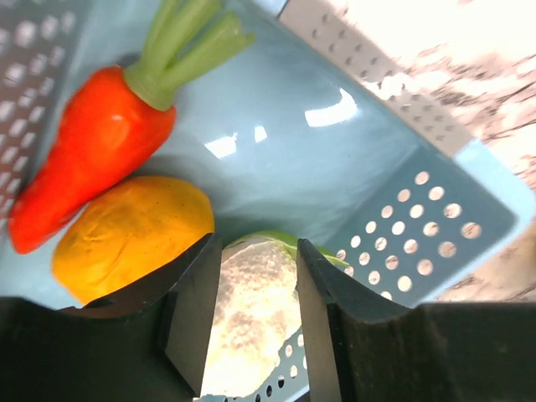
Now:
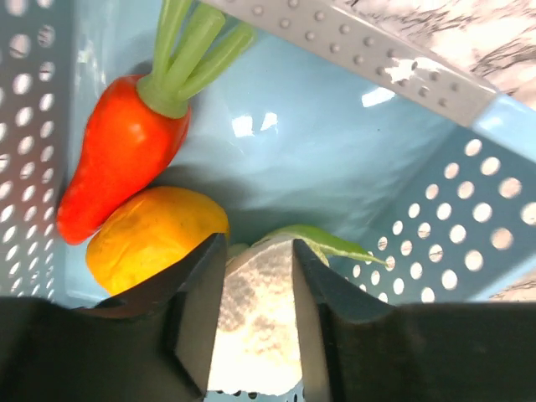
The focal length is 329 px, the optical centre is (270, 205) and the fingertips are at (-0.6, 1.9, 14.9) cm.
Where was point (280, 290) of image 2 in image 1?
[259, 286]
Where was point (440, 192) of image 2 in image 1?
[395, 212]
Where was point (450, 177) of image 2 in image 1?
[403, 201]
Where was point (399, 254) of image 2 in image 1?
[357, 263]
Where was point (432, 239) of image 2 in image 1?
[388, 251]
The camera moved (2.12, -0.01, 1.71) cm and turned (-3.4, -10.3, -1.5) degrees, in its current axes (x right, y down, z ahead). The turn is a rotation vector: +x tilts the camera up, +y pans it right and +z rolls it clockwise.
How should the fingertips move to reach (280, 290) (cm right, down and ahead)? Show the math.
Match in image 1: (259, 286)
Lens distortion: small
Without the rotation = (259, 286) rotated by (3.4, 10.3, 1.5) degrees = (316, 267)
Disparity in x = 316 − 280 = 36 px
Pixels from centre = 316 − 270 = 46 px
Depth = (focal length × move right − pixels from centre × move ahead) ÷ disparity = (329 × 2.12 − 46 × 1.71) ÷ 36 = (697.48 − 78.66) ÷ 36 = 618.82 ÷ 36 = 17.2 cm
Right of the camera = (x − centre x) × depth ÷ focal length = (280 − 270) × 17.2 ÷ 329 = 0.5 cm
Down from the camera = (y − centre y) × depth ÷ focal length = (290 − 205) × 17.2 ÷ 329 = 4.4 cm
From the fingertips = (right, down, depth) − fingertips = (0.5, 4.4, 17.2) − (-0.6, 1.9, 14.9) = (1.1, 2.5, 2.3) cm
Between the fingers? no
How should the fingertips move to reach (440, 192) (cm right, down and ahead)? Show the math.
Match in image 1: (395, 212)
Lens distortion: too large to triangulate
Estimated depth ≈ 16.6 cm
Right of the camera = (x − centre x) × depth ÷ focal length = (440 − 270) × 16.6 ÷ 329 = 8.6 cm
Down from the camera = (y − centre y) × depth ÷ focal length = (192 − 205) × 16.6 ÷ 329 = -0.7 cm
From the fingertips = (right, down, depth) − fingertips = (8.6, -0.7, 16.6) − (-0.6, 1.9, 14.9) = (9.2, -2.6, 1.7) cm
Between the fingers? no
